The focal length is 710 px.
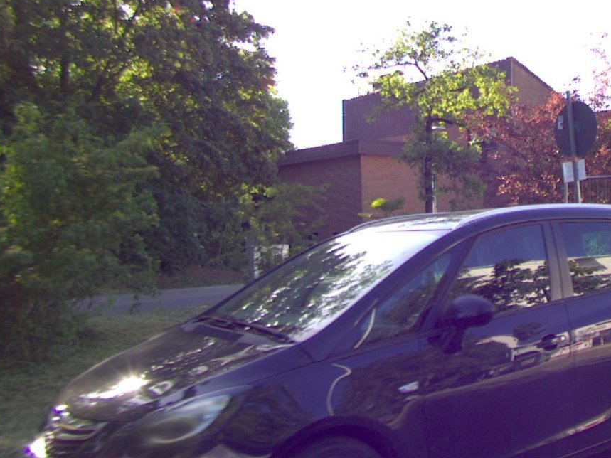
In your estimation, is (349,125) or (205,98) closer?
(205,98)

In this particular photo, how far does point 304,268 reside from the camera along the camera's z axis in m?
4.07

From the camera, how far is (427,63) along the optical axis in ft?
45.5

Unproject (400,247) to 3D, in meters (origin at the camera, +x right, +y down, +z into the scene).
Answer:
(0.50, 0.10, 3.68)

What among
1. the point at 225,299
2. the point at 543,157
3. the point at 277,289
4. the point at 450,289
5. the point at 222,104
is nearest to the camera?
the point at 277,289

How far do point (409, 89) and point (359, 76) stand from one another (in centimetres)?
106

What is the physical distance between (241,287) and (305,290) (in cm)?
54

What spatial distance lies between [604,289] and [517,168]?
6.60 m

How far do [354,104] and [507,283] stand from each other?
119 ft

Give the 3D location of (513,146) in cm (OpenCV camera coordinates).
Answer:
(341, -129, 1116)

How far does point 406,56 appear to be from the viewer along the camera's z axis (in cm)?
1369

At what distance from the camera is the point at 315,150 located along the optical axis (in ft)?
98.5

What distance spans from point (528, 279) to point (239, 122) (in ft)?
61.6

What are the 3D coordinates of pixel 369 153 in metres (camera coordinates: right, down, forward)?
(2.57, -2.88, 27.97)

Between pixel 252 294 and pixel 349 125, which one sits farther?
pixel 349 125

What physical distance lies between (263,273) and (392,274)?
1.44 metres

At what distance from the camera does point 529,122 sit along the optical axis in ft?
34.5

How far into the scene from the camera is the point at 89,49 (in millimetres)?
17524

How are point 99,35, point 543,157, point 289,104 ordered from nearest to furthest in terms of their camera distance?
point 543,157, point 99,35, point 289,104

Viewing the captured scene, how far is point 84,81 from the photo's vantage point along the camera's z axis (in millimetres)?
21347

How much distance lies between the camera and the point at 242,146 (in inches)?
894

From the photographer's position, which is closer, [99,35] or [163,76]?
[99,35]

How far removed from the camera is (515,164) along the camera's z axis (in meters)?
10.1
